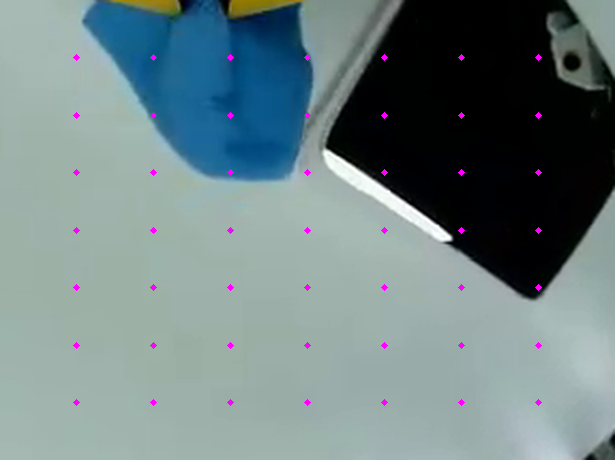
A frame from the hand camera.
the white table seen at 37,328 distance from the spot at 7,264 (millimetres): 43
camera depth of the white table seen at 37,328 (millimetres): 211
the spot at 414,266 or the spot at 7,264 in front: spot at 7,264
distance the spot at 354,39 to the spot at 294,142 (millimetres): 81
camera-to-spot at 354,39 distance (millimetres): 190
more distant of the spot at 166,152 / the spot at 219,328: spot at 219,328
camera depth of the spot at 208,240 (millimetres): 216
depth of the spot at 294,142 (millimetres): 139
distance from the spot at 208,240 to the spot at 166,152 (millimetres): 49
